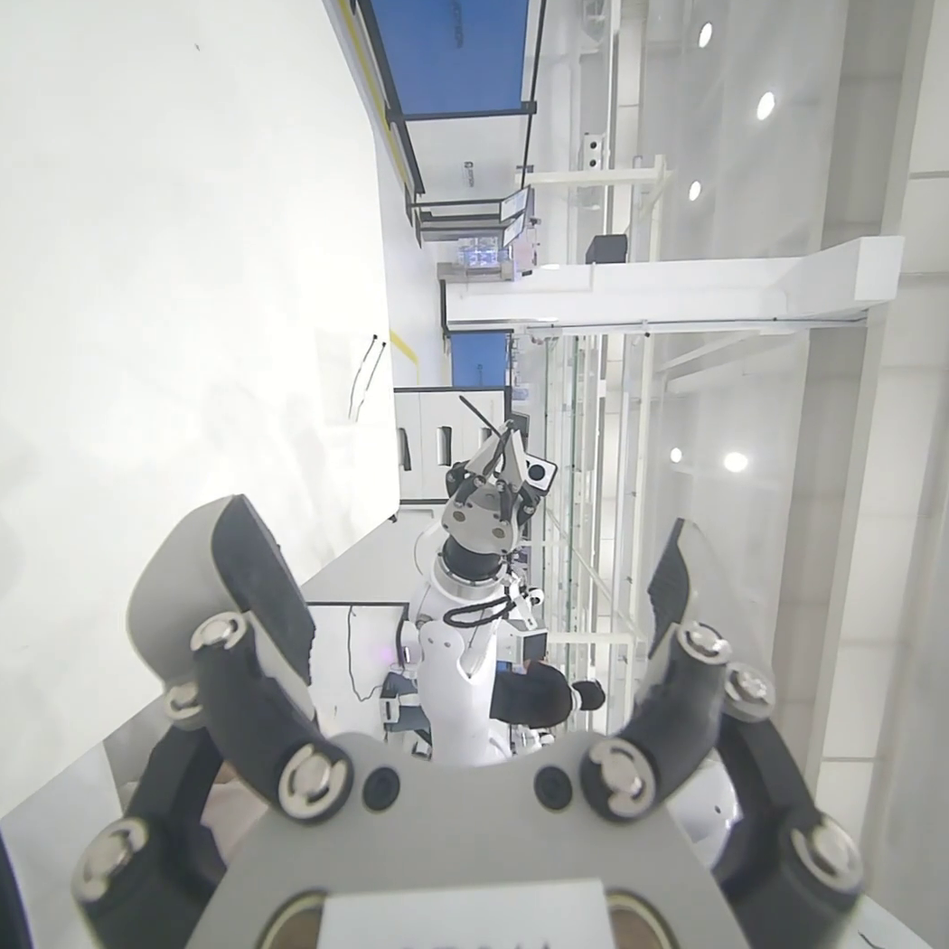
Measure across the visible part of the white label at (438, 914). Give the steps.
Physical span ≈ 3.3 cm
Endpoints: (323, 914), (606, 914)
Span in pixels = 606 - 323 = 283 px
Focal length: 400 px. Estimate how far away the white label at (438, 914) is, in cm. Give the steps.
Depth = focal length · physical span / span in pixels = 400 · 3.3 / 283 = 4.7 cm
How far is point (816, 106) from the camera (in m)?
2.76
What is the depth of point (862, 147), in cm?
264.2
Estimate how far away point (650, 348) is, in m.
3.86
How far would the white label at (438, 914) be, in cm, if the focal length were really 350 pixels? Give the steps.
Depth = focal length · physical span / span in pixels = 350 · 3.3 / 283 = 4.1 cm
